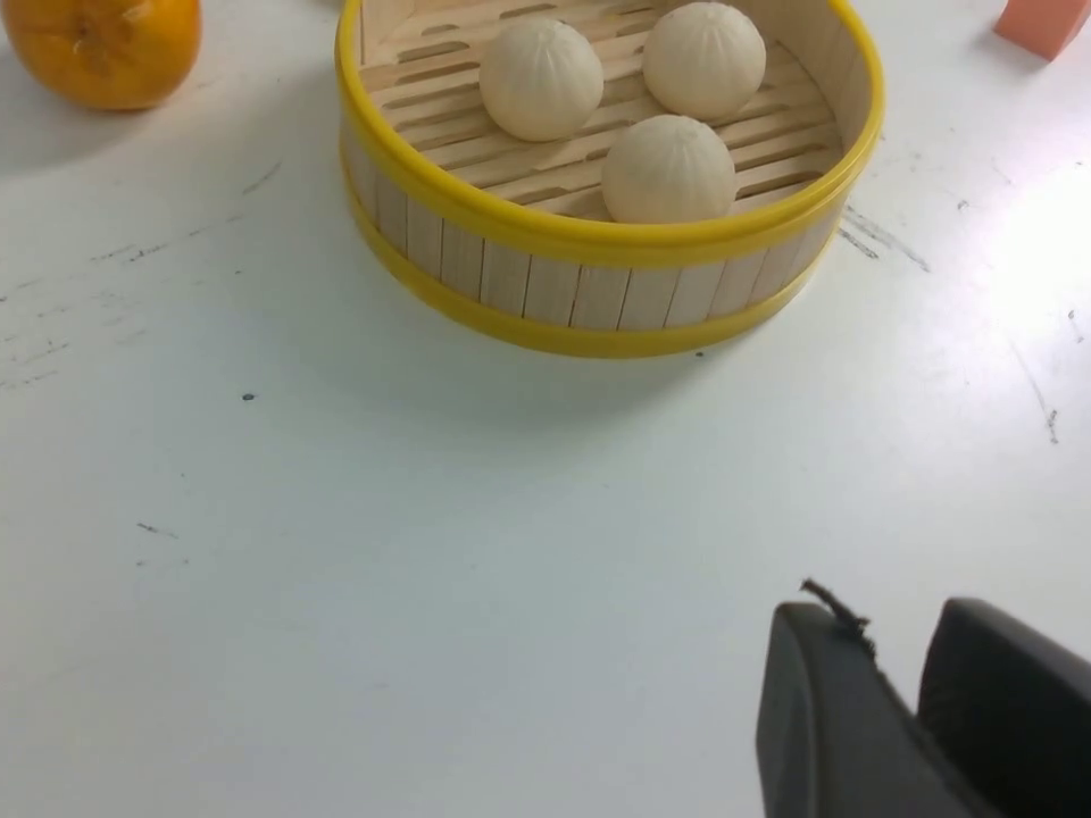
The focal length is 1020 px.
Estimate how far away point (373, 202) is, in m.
0.414
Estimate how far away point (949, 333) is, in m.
0.440
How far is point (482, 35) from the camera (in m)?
0.485
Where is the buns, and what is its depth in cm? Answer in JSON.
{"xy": [666, 168], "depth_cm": 38.1}
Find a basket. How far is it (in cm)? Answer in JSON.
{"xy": [606, 242], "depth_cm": 35.8}
